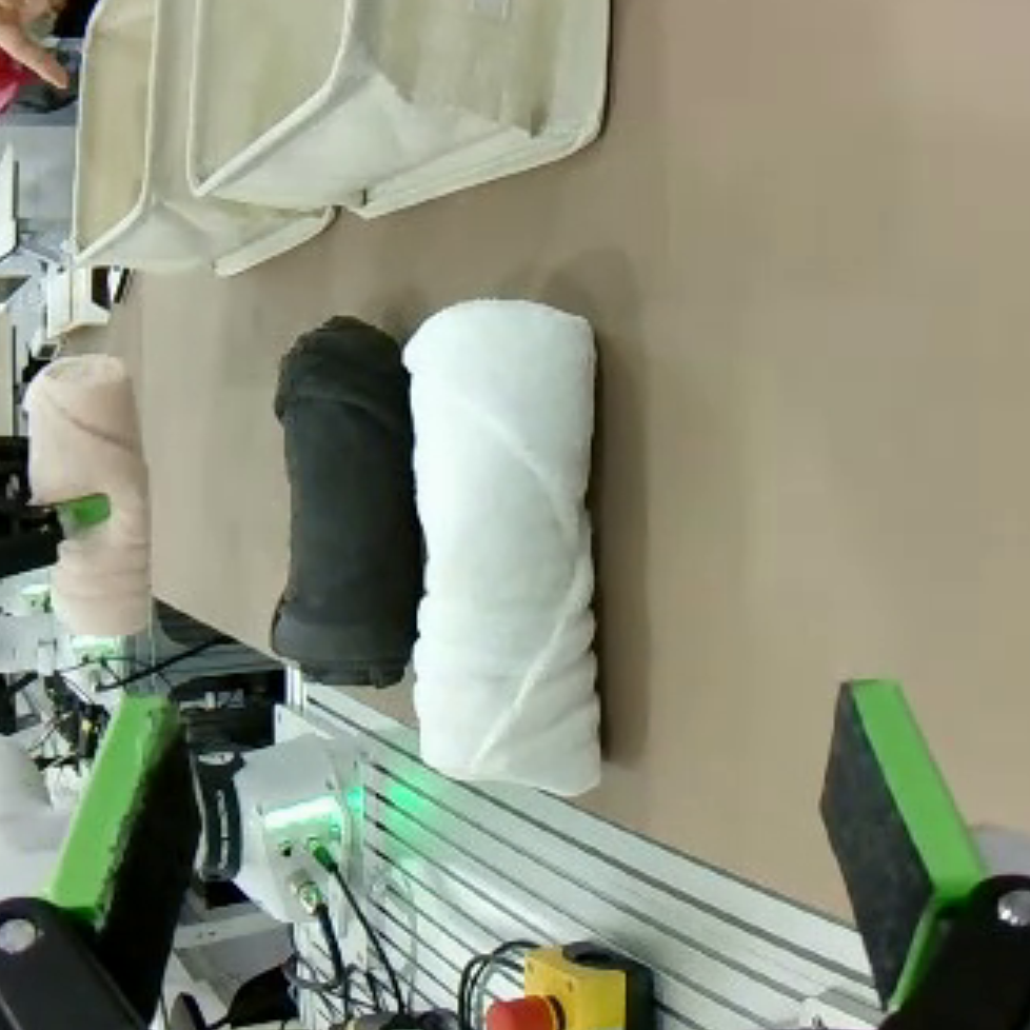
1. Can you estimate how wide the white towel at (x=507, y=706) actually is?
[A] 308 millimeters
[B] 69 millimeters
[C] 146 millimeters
B
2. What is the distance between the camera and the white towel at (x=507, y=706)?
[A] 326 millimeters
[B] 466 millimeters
B
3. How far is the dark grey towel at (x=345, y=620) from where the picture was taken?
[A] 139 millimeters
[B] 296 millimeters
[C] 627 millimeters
C
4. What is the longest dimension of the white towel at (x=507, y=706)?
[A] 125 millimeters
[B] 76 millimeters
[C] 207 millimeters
C
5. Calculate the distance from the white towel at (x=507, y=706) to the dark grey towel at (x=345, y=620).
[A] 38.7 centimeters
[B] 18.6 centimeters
B
